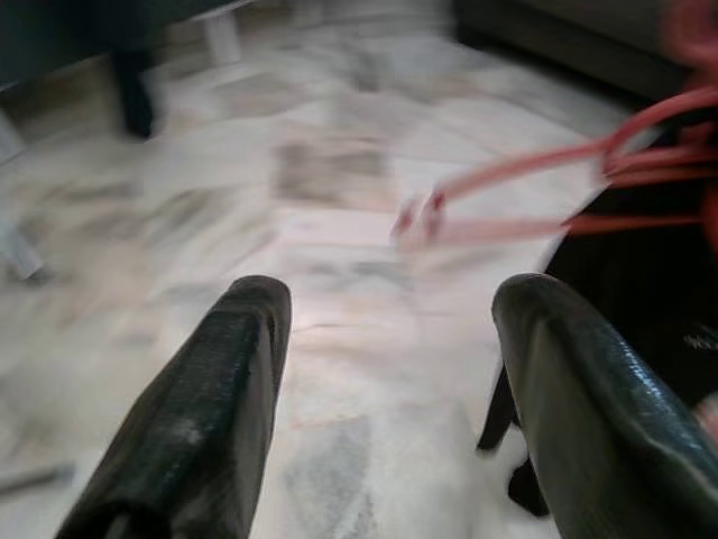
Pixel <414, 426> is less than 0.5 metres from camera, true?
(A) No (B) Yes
A

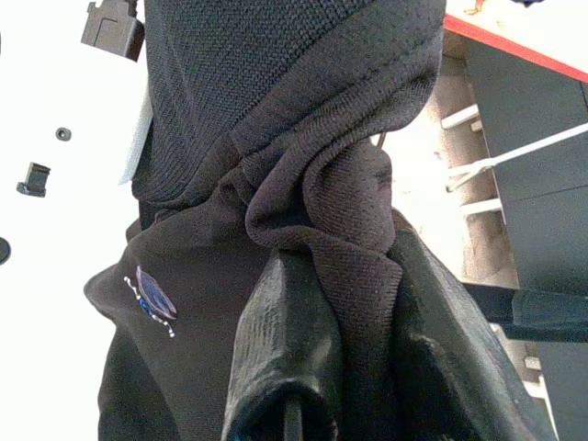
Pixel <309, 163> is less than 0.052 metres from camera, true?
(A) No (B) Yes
A

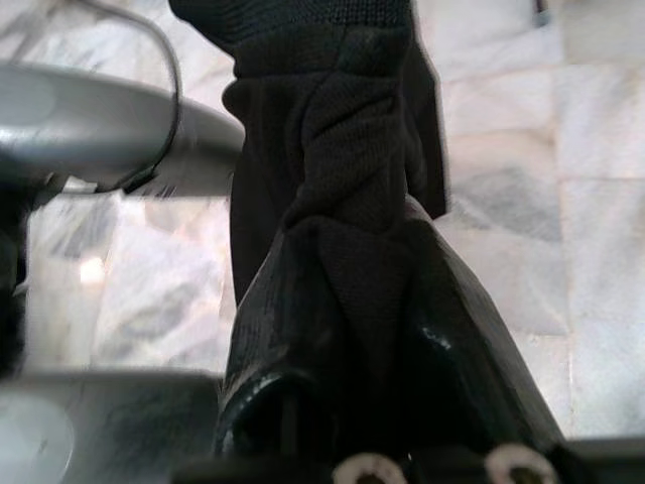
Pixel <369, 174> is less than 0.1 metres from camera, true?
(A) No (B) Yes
B

